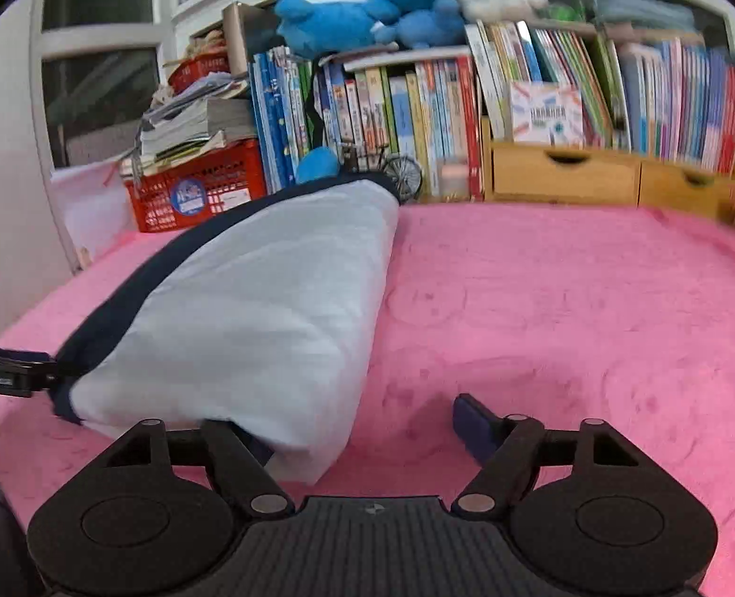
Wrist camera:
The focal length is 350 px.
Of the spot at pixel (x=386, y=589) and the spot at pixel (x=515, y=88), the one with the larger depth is the spot at pixel (x=515, y=88).
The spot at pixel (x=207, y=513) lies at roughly 4.9 centimetres from the camera.
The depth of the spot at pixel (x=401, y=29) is 43.7 centimetres.
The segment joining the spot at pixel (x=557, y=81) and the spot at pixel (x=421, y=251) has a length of 40.0 centimetres.
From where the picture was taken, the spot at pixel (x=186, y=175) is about 58.5 centimetres away.
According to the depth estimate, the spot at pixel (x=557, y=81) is 42.3 centimetres from the camera.
